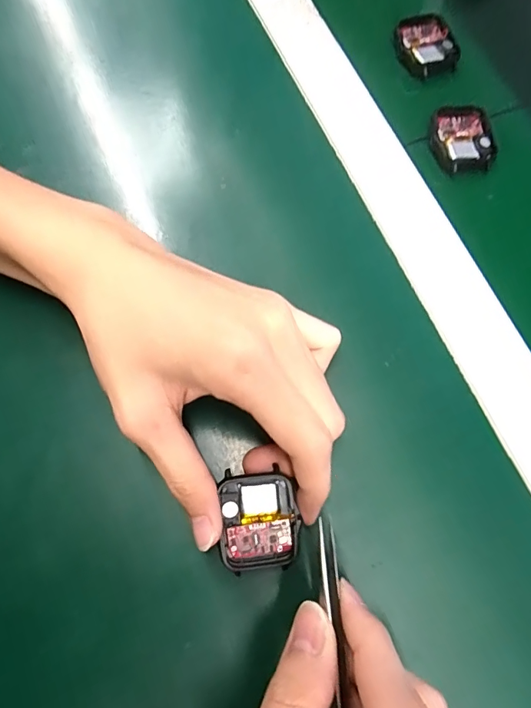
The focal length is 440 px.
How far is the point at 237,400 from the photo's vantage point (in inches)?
6.76

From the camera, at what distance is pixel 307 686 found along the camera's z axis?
140 millimetres

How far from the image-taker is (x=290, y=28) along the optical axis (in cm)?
33.8

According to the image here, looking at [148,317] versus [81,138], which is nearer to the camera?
[148,317]

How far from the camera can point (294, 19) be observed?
0.34 m

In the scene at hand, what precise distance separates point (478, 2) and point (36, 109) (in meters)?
1.32

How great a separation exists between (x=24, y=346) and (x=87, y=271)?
2.73 inches

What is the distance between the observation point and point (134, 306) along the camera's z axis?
193 mm

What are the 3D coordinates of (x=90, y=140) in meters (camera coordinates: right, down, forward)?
(-0.111, -0.133, 0.289)

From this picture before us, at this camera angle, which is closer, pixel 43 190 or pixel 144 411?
pixel 144 411

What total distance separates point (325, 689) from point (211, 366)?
121 mm

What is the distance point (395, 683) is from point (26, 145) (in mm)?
340

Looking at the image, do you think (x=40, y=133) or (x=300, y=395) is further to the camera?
(x=40, y=133)

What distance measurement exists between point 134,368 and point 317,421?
7.9cm

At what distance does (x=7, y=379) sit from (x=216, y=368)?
13.2 cm

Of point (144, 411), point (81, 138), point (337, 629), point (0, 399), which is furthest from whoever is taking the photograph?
point (81, 138)

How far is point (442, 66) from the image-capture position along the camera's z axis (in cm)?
31.1

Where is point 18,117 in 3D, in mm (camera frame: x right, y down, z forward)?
(-160, -151, 297)

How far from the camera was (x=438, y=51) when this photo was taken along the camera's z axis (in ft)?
1.03

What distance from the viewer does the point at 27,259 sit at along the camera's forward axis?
0.20 meters

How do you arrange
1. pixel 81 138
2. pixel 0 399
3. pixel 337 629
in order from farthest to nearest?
pixel 81 138
pixel 0 399
pixel 337 629

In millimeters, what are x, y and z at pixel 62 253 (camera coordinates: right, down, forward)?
(-91, -44, 200)

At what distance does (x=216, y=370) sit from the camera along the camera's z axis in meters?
0.17
